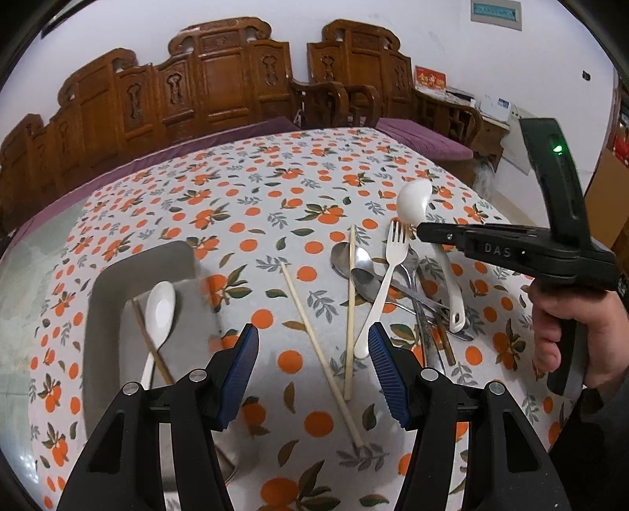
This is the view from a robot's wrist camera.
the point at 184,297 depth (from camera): 22 cm
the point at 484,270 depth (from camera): 26 cm
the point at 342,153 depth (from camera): 48 cm
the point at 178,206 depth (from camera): 34 cm
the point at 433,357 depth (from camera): 19 cm
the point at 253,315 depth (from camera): 22 cm
